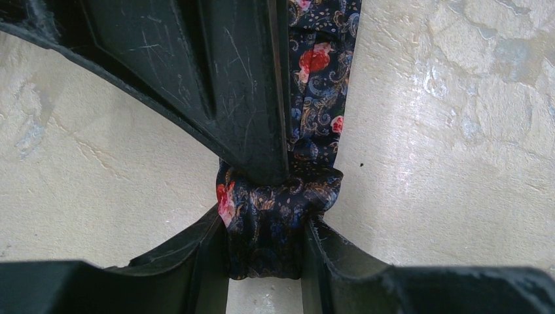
pixel column 143, row 66 or pixel column 388, row 167 in front: Pixel column 143, row 66.
sensor-to-beige mottled table seen at column 459, row 164 distance: 15.5 cm.
pixel column 92, row 205 z distance from camera: 16.9 cm.
